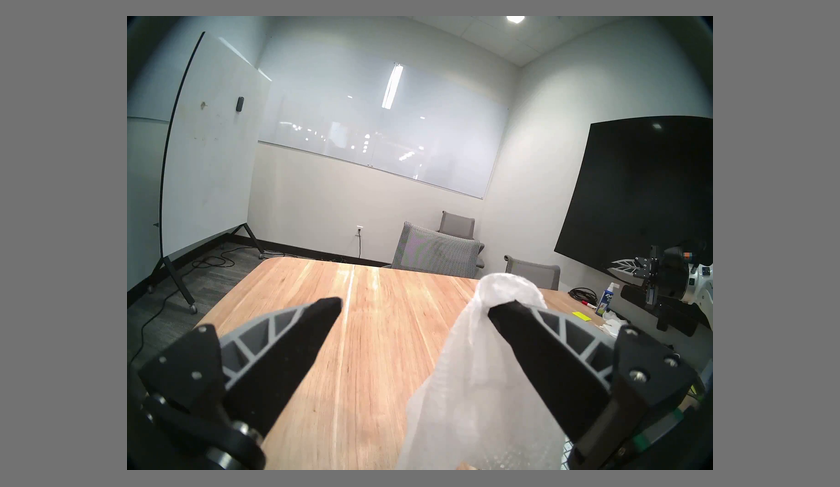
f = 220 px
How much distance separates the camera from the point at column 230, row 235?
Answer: 2.34m
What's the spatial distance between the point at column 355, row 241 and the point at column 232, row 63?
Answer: 2.11m
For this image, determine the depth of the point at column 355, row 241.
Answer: 2.74m
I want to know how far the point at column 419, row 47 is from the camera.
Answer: 2.28m
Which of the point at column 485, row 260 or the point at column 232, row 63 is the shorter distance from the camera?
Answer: the point at column 232, row 63
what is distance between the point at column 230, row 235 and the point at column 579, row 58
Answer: 4.11m
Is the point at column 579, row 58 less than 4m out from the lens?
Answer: yes
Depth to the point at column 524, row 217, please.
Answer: 2.13m
